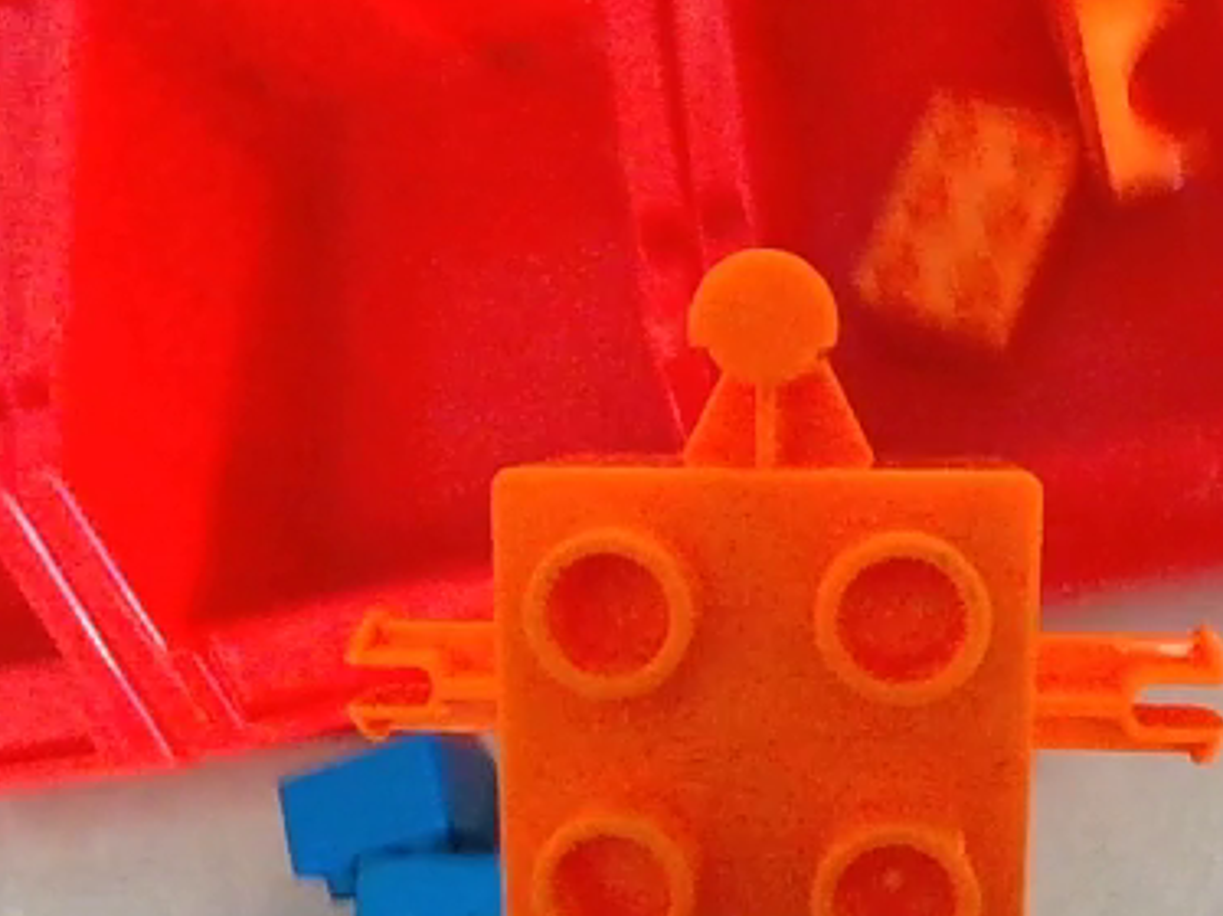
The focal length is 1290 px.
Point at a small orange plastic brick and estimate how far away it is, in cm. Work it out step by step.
Location: (985, 181)
Endpoints: (924, 325), (1013, 110)
Size in the image = sqrt((1013 - 924)^2 + (325 - 110)^2) = 233 px
Real size ≈ 4.8 cm
Depth = focal length * real size / size in the image = 1290 * 4.8 / 233 = 26.6 cm
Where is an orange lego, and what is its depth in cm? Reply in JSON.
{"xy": [1106, 4], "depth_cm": 24.6}
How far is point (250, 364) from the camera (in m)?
0.288
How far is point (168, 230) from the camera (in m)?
0.269
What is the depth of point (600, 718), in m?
0.074
